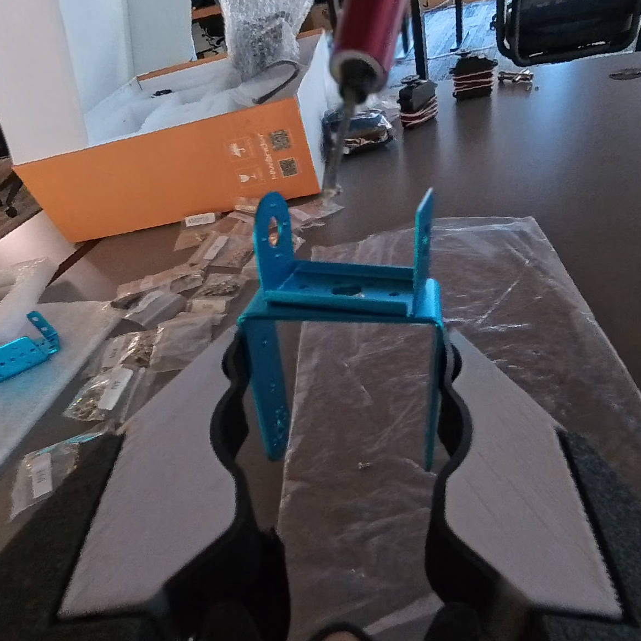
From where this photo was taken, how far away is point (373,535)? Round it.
Maybe 0.18 m.

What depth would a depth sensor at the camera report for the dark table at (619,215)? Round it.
About 0.31 m.

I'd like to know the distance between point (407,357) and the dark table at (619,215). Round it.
My estimate is 0.20 m.

